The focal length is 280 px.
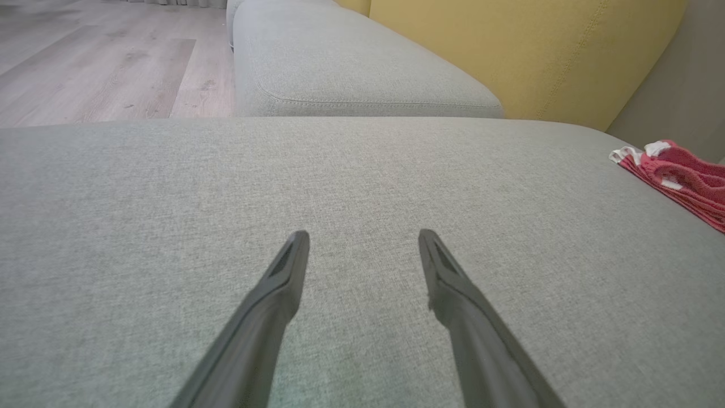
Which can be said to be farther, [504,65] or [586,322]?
[504,65]

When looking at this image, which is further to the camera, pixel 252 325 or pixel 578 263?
pixel 578 263

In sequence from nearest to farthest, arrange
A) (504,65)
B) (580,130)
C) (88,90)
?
(580,130) < (504,65) < (88,90)

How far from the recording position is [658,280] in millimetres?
188

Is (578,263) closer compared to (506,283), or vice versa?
(506,283)

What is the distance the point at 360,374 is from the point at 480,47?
856 millimetres

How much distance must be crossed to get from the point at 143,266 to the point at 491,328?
0.156m

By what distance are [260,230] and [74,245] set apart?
0.094m

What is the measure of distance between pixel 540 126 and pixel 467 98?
18.6 centimetres

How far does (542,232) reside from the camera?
20.0 cm

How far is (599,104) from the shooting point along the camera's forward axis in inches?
24.58

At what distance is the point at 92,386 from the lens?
0.096 meters

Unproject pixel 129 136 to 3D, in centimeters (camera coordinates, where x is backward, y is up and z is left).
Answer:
(-23.2, 6.9, 20.2)

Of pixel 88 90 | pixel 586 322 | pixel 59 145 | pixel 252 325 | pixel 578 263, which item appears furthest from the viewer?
pixel 88 90

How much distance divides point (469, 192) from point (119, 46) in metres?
2.130

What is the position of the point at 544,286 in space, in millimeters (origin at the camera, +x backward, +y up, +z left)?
(-165, -43, -110)

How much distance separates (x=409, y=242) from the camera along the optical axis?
0.562ft

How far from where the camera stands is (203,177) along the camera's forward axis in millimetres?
192

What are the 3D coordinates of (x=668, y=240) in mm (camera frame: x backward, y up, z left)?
(-228, -21, -267)

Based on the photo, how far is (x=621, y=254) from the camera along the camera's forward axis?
199mm

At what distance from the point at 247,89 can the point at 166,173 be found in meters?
0.382

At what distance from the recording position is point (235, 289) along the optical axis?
0.133 m

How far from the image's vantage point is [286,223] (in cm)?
16.8
